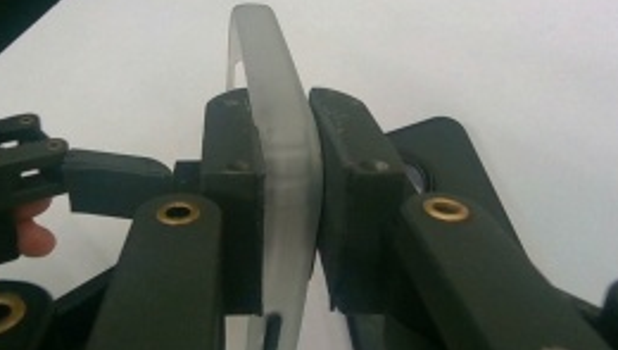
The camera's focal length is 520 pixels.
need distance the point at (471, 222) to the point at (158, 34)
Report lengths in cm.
approx. 35.9 cm
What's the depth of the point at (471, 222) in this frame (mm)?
approx. 77 mm
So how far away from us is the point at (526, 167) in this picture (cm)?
approx. 25.1 cm
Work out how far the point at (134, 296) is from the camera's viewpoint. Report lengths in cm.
approx. 5.8 cm
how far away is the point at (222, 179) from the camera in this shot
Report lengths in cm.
approx. 7.8 cm
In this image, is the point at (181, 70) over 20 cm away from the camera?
yes
